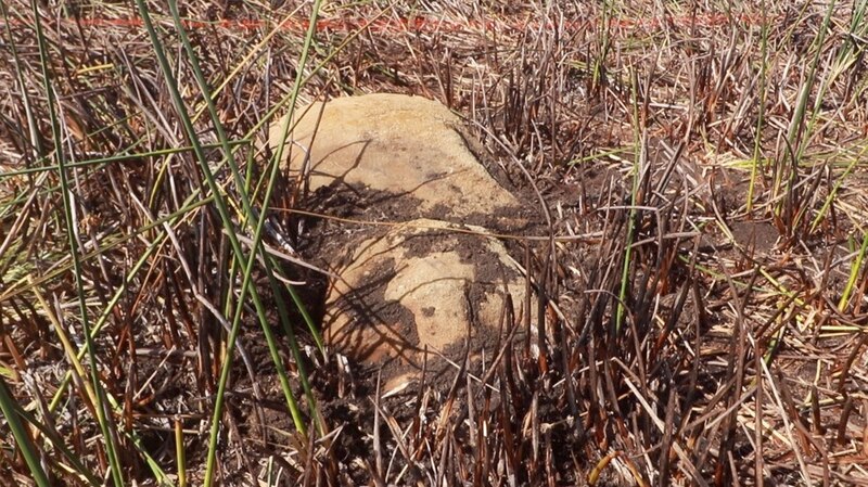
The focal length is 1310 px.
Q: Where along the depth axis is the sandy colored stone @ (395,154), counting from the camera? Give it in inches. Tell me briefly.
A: The sandy colored stone @ (395,154) has a depth from the camera of 66.0 inches.
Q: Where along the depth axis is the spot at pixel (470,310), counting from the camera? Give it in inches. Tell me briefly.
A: The spot at pixel (470,310) has a depth from the camera of 56.0 inches.
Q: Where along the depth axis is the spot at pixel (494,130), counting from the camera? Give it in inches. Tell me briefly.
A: The spot at pixel (494,130) has a depth from the camera of 72.0 inches.
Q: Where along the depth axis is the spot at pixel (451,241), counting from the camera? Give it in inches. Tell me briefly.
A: The spot at pixel (451,241) has a depth from the camera of 59.1 inches.
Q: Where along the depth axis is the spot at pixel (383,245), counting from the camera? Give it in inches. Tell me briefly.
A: The spot at pixel (383,245) has a depth from the camera of 59.2 inches.
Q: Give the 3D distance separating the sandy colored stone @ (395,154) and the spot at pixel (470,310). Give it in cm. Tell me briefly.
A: Going straight from the sandy colored stone @ (395,154) to the spot at pixel (470,310) covers 32.8 centimeters.
